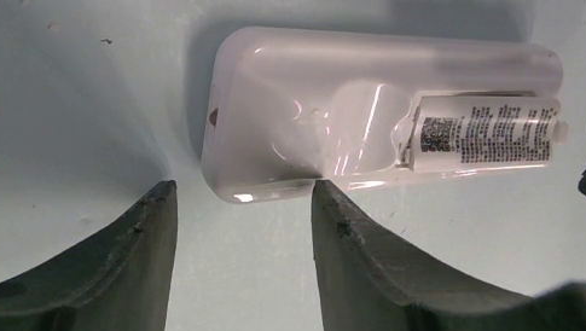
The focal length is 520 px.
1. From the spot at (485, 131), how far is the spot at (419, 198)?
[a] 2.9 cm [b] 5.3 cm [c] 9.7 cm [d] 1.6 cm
[b]
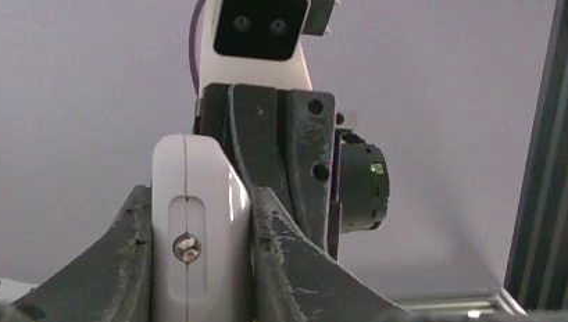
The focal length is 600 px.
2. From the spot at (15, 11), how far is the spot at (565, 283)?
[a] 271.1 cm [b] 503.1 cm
[a]
